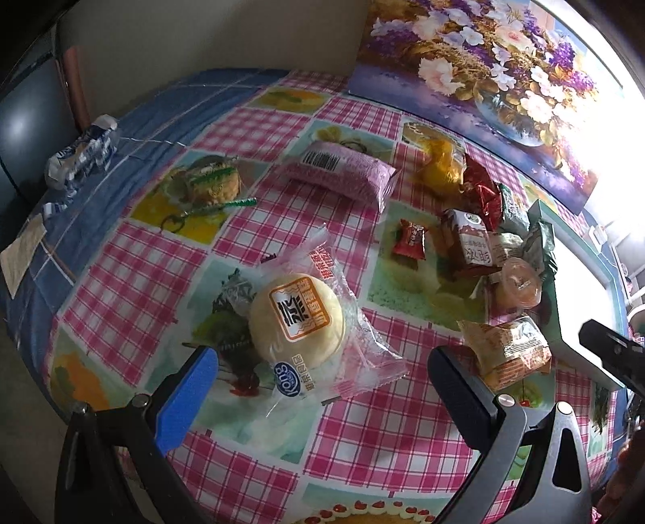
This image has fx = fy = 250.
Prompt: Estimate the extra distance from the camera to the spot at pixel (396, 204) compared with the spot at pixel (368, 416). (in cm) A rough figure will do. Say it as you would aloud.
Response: ten centimetres

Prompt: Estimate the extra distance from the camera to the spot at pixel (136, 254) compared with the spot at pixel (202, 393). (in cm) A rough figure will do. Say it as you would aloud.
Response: nine centimetres

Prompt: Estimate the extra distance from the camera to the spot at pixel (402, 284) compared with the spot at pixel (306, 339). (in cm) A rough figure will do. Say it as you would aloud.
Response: seven centimetres

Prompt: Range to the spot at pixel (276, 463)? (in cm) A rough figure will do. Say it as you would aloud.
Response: twelve centimetres

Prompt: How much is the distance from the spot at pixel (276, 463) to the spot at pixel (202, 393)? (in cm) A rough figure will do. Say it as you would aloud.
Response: eight centimetres

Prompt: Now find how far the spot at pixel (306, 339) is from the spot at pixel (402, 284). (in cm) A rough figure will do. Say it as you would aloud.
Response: ten centimetres

